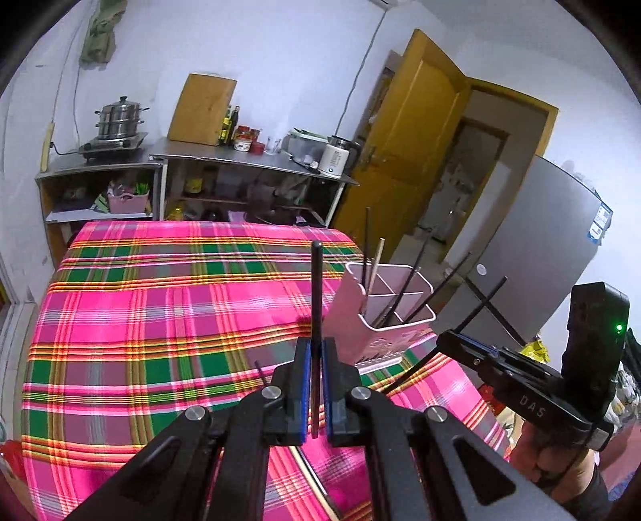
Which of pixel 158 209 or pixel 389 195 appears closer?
pixel 158 209

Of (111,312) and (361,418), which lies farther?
(111,312)

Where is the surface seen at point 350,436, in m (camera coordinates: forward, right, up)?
(0.063, 0.010, -0.047)

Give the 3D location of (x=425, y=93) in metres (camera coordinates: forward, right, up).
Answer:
(1.225, 0.754, 1.309)

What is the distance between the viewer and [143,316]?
0.983 feet

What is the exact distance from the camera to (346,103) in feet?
4.805

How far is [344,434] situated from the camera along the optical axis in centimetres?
6.3

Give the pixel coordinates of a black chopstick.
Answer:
[316, 289]

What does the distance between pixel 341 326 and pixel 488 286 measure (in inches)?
41.64

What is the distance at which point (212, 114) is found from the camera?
111.3 cm

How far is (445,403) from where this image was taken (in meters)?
0.361

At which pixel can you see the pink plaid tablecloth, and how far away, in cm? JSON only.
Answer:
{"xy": [160, 320], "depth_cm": 30.6}

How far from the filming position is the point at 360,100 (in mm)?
1480

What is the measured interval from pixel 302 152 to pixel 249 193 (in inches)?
17.32

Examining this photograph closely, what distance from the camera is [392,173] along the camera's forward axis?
5.304ft

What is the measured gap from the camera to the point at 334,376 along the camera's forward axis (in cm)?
8.8

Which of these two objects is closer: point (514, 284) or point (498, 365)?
point (498, 365)

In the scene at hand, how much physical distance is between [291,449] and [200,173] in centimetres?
150.2

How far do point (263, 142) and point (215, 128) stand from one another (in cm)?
35.8
